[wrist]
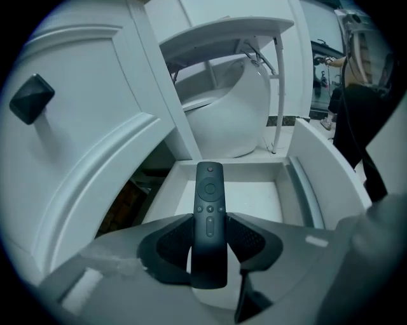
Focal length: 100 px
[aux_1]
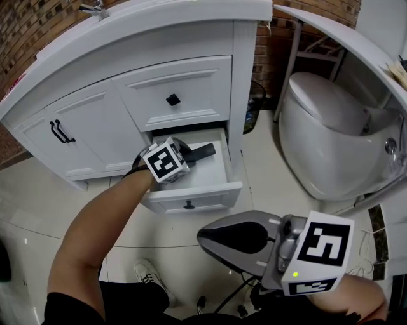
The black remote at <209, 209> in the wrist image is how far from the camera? approximately 10.0 centimeters
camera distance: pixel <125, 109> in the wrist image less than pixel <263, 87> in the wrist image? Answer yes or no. yes
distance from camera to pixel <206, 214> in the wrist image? approximately 9.8 centimeters
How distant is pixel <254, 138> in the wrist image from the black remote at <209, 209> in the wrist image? approximately 54.9 centimeters
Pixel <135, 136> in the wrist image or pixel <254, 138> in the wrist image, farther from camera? pixel <254, 138> in the wrist image
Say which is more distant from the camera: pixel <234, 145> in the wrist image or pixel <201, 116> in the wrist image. pixel <234, 145> in the wrist image
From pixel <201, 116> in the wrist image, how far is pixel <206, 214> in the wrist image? approximately 42.2 centimeters
